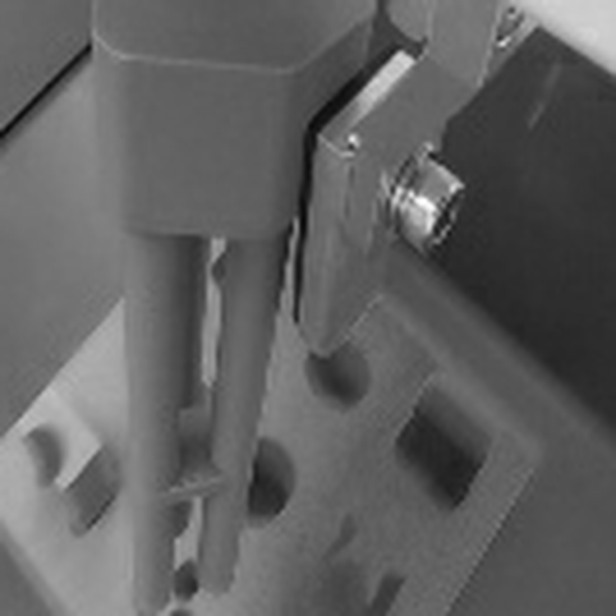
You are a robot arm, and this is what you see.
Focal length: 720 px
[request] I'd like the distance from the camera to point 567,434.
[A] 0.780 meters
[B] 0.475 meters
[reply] B
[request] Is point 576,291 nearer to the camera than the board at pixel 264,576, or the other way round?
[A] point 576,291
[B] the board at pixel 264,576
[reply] B
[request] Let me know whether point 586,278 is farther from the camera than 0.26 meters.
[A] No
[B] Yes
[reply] B
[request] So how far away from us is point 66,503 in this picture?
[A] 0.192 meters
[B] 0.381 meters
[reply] B
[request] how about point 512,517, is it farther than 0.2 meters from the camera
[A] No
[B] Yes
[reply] B
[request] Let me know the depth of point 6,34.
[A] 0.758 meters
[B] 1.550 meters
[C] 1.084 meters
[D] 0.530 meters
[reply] D
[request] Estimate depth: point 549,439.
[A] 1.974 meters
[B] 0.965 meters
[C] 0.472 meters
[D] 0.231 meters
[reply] C
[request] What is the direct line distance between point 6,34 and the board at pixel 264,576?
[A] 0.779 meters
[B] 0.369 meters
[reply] B
